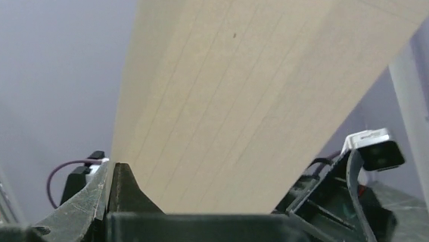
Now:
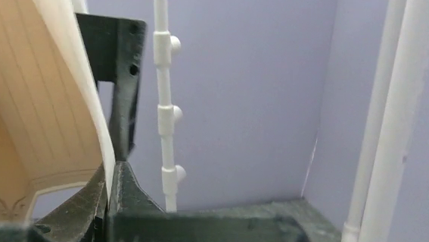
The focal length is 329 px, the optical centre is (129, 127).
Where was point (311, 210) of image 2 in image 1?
[388, 190]
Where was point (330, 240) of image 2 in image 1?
[418, 213]
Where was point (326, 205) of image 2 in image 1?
[401, 181]
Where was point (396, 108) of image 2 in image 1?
[400, 84]
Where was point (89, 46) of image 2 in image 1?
hidden
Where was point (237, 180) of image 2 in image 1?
hidden
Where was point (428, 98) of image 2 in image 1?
out of view
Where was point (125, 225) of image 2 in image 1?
on the gripper
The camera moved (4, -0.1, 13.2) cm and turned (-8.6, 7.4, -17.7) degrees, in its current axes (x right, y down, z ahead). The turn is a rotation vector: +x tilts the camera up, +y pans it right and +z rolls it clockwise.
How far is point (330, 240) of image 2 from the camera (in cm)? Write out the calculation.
Match in image 1: (418, 213)
Lens distortion: too large to triangulate
Depth by eye ~ 76.5 cm
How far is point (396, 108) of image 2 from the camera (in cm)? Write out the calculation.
Match in image 1: (400, 84)
Lens distortion: small
Corrected for the turn = (400, 84) rotated by (8.6, -7.4, 17.7) degrees = (346, 112)
Shift in x = 346 - 396 = -50 px
Pixels from centre = 346 - 129 = 217 px
Depth = (focal length * move right - pixels from centre * move ahead) / shift = (329 * 4 - 217 * 13.2) / (-50) = (1316 - 2864.4) / (-50) = -1548.4 / (-50) = 31.0 cm
